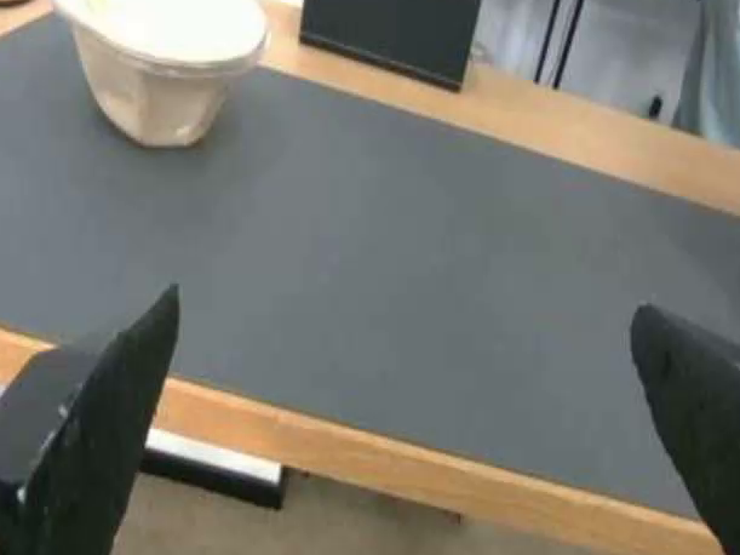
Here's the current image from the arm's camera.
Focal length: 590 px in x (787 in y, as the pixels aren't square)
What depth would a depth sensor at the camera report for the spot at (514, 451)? The camera is separated from the spot at (514, 451) by 291 millimeters.
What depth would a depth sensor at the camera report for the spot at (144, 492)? In camera coordinates, the spot at (144, 492) has a depth of 1264 millimeters.
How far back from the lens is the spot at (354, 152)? From the look of it, the spot at (354, 152) is 501 millimeters from the camera.
